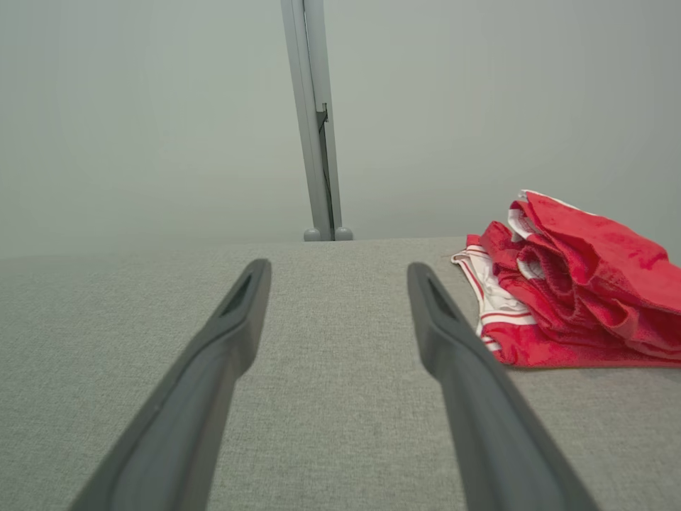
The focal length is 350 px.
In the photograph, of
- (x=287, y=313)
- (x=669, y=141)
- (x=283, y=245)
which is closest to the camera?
(x=287, y=313)

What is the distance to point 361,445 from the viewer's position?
22.7 cm

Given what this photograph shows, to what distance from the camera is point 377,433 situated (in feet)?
0.761

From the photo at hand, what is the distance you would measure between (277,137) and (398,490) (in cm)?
62.9

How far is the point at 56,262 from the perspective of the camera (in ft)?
1.759

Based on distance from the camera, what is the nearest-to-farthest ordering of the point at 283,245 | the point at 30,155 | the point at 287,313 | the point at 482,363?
the point at 482,363 → the point at 287,313 → the point at 283,245 → the point at 30,155

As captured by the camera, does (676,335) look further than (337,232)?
No

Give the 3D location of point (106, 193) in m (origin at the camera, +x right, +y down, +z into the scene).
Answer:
(-0.538, -0.143, 0.797)

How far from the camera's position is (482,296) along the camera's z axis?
337mm

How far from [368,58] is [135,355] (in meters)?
0.569

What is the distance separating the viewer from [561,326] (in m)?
0.266

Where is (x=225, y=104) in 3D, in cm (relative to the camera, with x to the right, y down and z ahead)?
(-22.0, -29.0, 66.6)

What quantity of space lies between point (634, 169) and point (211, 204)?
2.804 feet

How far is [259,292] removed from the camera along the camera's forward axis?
3.72 inches

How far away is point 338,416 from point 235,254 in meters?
0.298

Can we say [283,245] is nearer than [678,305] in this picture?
No

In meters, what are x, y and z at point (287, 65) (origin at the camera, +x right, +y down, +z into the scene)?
(-0.094, -0.341, 0.620)

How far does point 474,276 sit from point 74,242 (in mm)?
970

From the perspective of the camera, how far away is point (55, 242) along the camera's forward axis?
0.892 metres

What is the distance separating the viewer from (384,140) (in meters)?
0.667

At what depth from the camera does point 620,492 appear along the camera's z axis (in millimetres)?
191

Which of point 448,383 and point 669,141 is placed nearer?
point 448,383

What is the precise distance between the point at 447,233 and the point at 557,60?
358 millimetres
